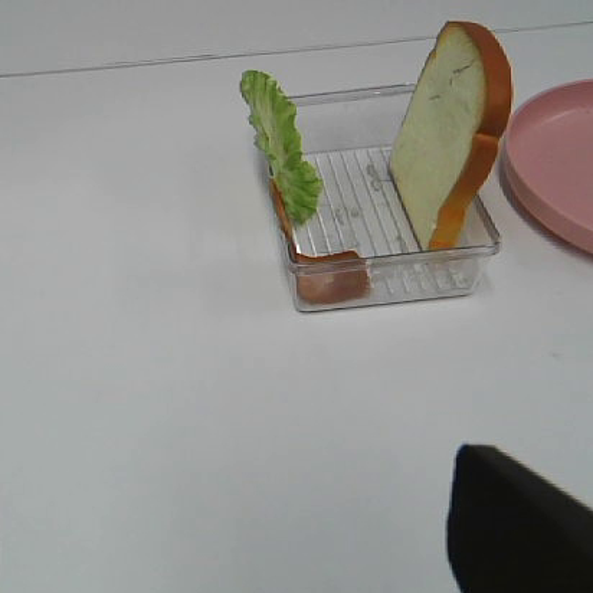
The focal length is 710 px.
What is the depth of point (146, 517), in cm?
38.5
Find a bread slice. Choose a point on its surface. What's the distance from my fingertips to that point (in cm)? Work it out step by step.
Where the fingertips would meet: pixel (215, 500), depth ≈ 12.1 cm
Bread slice: pixel (444, 151), depth ≈ 46.9 cm
Ahead = object depth - fingertip depth = 46.9 - 12.1 = 34.8 cm
Right of the fingertips ≈ 15.0 cm
Down from the fingertips ≈ -13.8 cm
Distance = sqrt(ahead^2 + right^2 + down^2) = sqrt(34.8^2 + 15.0^2 + (-13.8)^2) = 40.3 cm
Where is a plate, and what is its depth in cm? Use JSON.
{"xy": [590, 147], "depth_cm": 56.8}
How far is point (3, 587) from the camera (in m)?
0.363
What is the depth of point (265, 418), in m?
0.424
